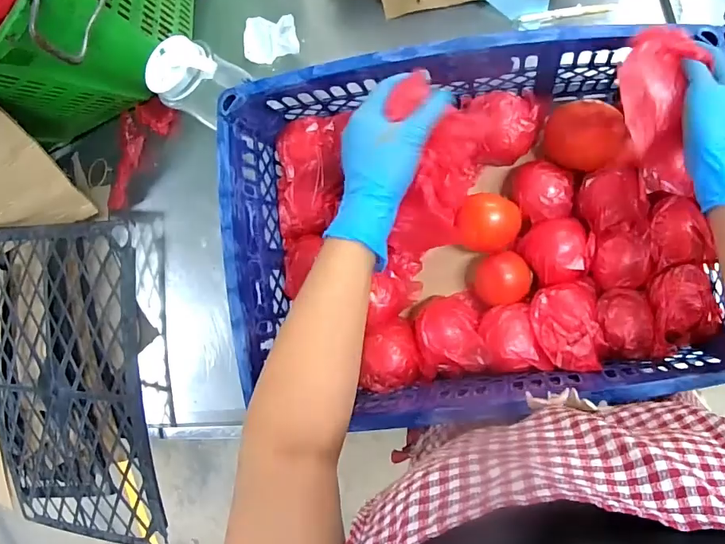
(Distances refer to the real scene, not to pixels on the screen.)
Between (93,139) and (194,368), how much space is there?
1.386ft

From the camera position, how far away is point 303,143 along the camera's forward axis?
0.536 m

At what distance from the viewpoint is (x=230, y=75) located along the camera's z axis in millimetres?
554

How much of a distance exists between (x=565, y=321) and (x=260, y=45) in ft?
1.766

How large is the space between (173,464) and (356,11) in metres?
1.651

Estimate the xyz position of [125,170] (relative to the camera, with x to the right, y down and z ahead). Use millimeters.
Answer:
(-390, -159, 712)

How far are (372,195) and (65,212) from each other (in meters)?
0.514

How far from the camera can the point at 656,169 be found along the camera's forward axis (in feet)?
1.401

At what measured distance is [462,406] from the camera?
1.334 ft

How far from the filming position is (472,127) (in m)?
0.377

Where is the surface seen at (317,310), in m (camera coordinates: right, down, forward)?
(-0.034, 0.029, 0.367)

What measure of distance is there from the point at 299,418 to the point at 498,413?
16.4 centimetres

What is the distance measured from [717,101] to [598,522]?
32.1 cm

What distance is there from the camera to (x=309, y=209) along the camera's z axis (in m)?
0.541

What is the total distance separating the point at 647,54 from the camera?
32.2cm

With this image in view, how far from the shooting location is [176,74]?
473 mm

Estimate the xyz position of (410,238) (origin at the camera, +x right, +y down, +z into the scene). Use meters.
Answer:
(0.044, -0.030, 0.447)

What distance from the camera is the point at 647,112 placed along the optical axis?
0.336m
